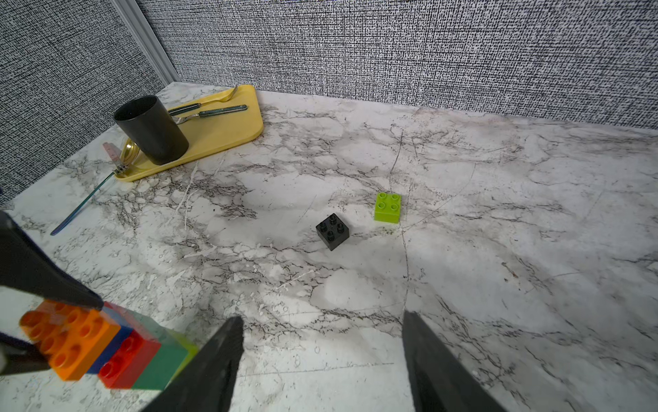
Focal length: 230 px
shift to point the gripper at the orange brick located at column 72, row 332 ... 150 millimetres to the left and 40 millimetres down
lateral correction for the lime brick located at column 387, row 205 ... right
forward TCP travel left to the lime brick located at column 387, row 205 ... 211 millimetres
